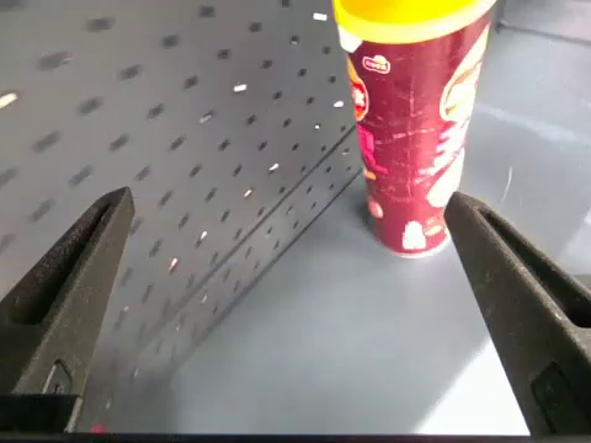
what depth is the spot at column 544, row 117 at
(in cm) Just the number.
37.9
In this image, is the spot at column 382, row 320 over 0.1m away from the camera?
yes
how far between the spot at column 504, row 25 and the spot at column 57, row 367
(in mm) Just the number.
518
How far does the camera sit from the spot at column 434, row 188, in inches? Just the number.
9.8
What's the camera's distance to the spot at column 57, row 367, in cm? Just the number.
7.3
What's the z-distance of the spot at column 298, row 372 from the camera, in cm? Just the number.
28.3
